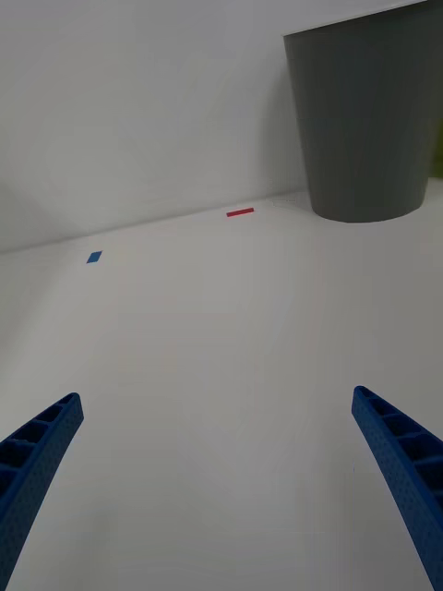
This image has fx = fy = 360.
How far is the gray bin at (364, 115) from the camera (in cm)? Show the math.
Real size ~ 23.0 cm
Opposite edges: (362, 17), (395, 217)
Size in the image = sqrt((395 - 362)**2 + (217 - 17)**2) = 203 px
Depth = focal length * real size / size in the image = 360 * 23.0 / 203 = 40.8 cm
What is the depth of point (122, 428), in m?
0.28
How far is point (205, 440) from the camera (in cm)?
25.5
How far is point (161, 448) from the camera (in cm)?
25.7
